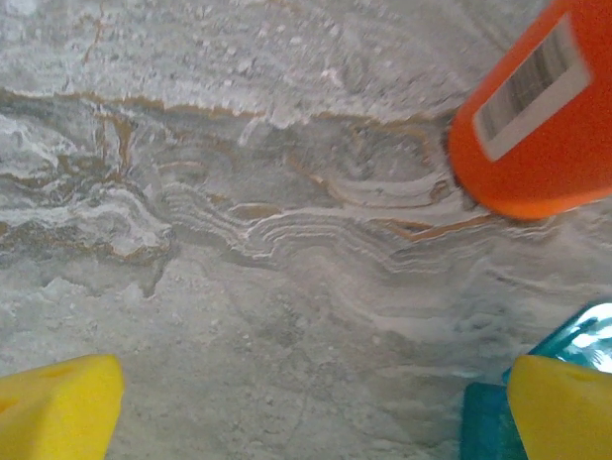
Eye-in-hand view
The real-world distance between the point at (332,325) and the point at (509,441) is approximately 6.4 cm.
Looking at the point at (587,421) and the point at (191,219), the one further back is the point at (191,219).
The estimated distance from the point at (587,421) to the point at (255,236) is 9.6 cm.
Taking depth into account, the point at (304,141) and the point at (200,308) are 6.7 cm apart.
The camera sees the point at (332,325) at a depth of 12.3 cm.
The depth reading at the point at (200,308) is 12.1 cm.
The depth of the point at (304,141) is 13.8 cm.
